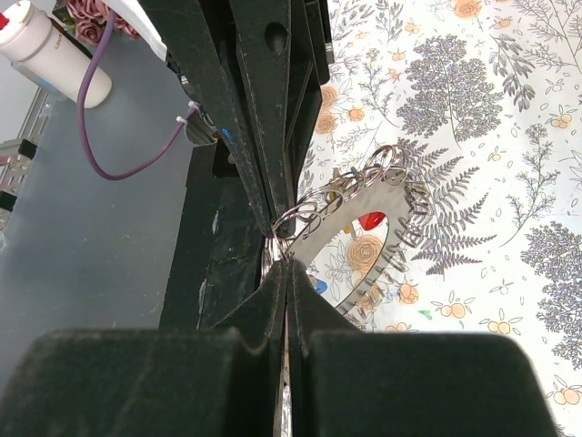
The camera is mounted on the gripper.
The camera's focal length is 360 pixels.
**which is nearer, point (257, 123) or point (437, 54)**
Point (257, 123)

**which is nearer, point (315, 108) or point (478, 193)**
Point (315, 108)

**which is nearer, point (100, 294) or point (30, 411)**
Point (30, 411)

